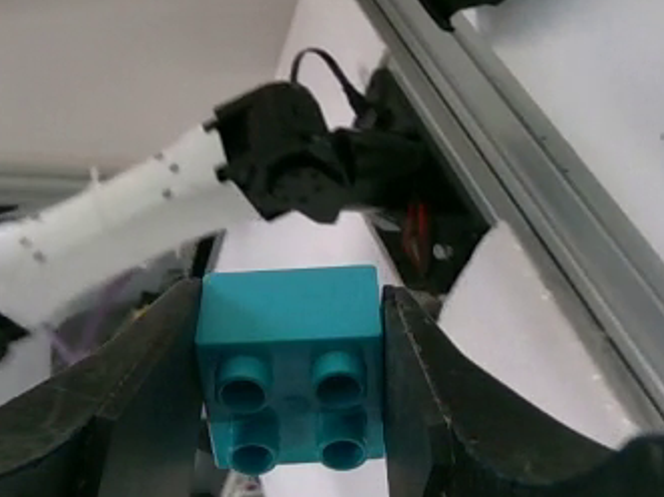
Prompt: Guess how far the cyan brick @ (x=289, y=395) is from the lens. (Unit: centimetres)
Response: Somewhere near 13.5 cm.

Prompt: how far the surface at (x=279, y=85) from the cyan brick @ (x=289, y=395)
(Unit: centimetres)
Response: Best guess: 42.4 cm.

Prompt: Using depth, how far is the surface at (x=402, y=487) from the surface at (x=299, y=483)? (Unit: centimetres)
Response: It's about 72.9 cm.

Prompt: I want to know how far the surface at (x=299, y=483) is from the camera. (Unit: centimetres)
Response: Close to 80.3 cm.

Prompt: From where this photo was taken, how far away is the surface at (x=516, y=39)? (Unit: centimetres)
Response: About 49.7 cm from the camera.

